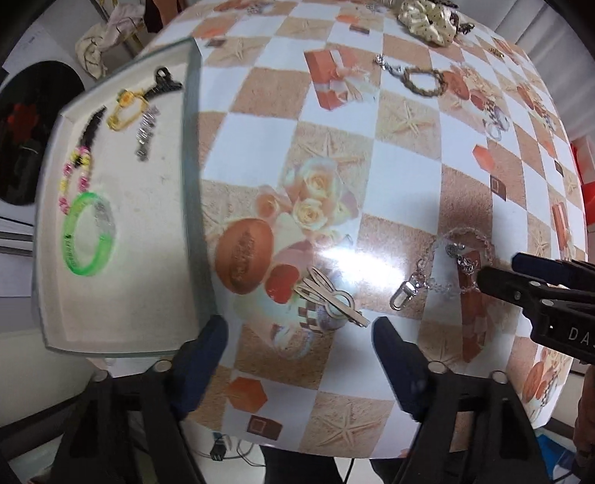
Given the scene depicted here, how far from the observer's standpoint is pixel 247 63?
0.191 m

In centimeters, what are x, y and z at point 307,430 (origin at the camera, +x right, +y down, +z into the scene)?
(0.7, 14.4, 14.0)

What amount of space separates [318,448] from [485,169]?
29.7 centimetres

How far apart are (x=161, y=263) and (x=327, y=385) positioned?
6.05 inches

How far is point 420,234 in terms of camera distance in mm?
163

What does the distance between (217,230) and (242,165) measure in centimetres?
5.4

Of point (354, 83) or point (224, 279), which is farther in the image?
point (354, 83)

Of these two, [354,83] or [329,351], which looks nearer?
[329,351]

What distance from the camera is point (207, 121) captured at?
0.180 m

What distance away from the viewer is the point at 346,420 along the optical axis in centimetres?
14.1

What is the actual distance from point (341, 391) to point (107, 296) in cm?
21.0

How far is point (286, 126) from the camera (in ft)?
0.583

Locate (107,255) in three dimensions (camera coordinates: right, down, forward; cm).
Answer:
(-16.4, 0.9, 15.5)

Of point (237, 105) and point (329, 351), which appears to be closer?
point (329, 351)

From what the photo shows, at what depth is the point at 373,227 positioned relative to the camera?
0.164m

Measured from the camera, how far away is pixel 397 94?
18.3 cm

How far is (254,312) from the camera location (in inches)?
6.17

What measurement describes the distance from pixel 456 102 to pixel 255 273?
0.271m

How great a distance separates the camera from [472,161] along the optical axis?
0.565ft

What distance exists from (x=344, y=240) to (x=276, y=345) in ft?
0.286

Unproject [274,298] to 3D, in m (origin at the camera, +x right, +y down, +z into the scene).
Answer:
(-0.016, 0.038, 0.158)
